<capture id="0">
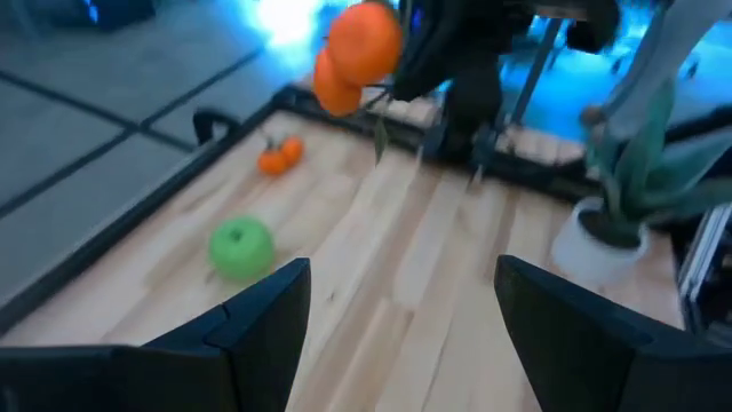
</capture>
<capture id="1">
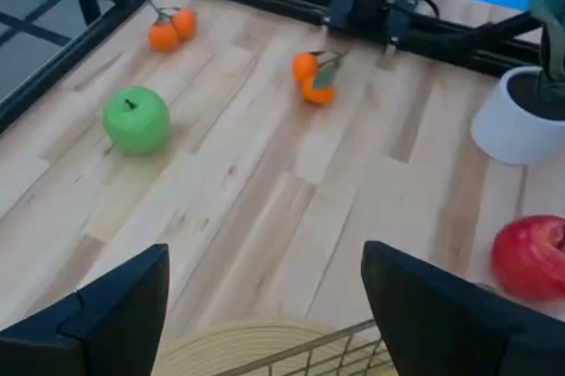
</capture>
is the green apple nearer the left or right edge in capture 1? left
